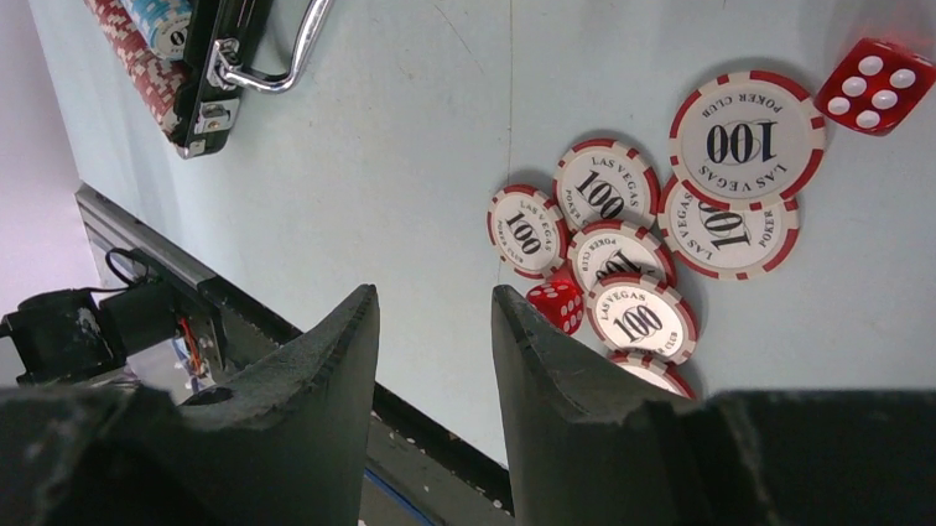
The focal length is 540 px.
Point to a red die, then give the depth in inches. (877,83), 4.6 inches
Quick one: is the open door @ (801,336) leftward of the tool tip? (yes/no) The camera can't see the open door from here.
